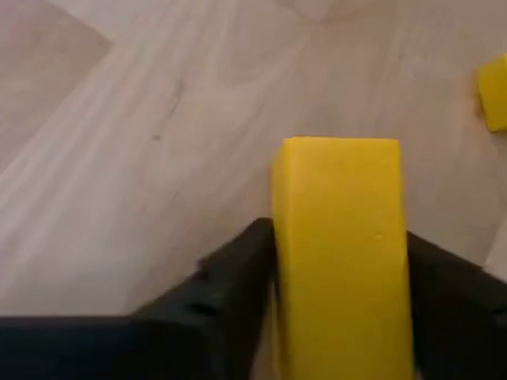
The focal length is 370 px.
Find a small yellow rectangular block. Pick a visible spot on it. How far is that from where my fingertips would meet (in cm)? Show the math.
Where the fingertips would meet: at (329, 245), depth ≈ 11.0 cm
Small yellow rectangular block: at (338, 246), depth ≈ 8.2 cm
Forward = object depth − fingertip depth = 8.2 − 11.0 = -2.8 cm
Right of the fingertips ≈ 0.0 cm
Down from the fingertips ≈ -0.4 cm
Straight-line distance = √(forward² + right² + down²) = √((-2.8)² + 0.0² + (-0.4)²) = 2.8 cm
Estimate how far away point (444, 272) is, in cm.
7.5
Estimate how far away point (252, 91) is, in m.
0.097
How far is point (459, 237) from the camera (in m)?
0.105
